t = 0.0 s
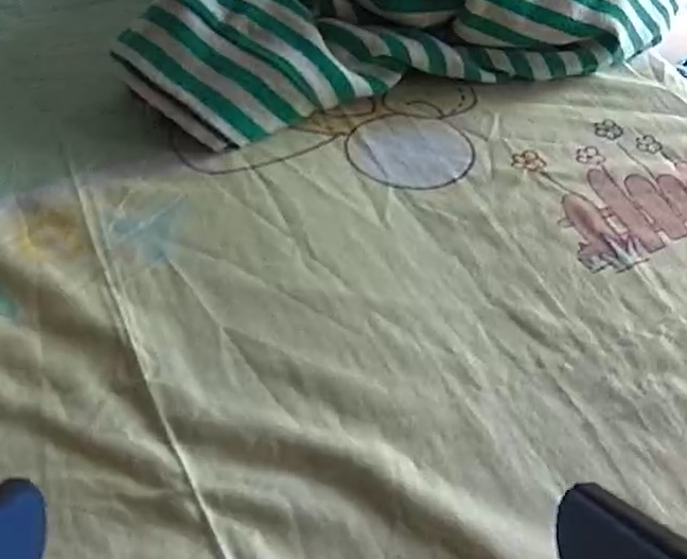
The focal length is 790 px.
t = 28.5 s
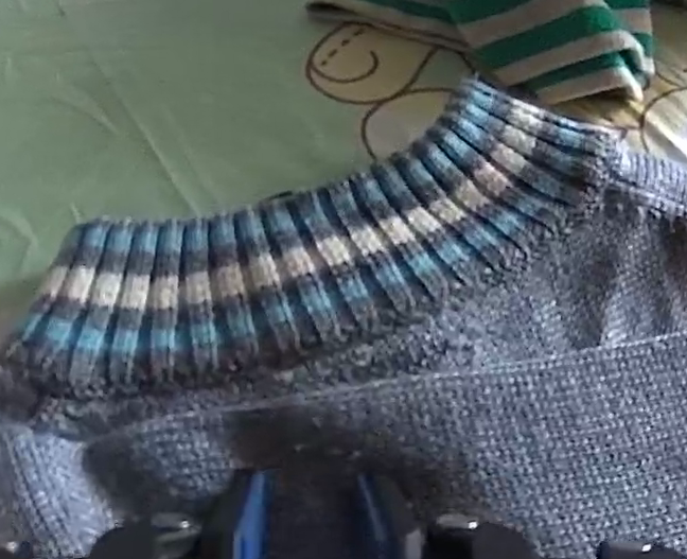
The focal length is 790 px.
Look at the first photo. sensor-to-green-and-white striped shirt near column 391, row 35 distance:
426 mm
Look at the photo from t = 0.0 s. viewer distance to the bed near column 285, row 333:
335 mm
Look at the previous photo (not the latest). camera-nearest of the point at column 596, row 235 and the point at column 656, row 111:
the point at column 596, row 235
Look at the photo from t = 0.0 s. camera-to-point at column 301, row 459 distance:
292 mm
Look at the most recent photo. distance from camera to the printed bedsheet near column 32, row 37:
280 mm
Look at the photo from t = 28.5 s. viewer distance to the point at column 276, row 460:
170 mm
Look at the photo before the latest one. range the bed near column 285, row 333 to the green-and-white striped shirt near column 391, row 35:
190 mm
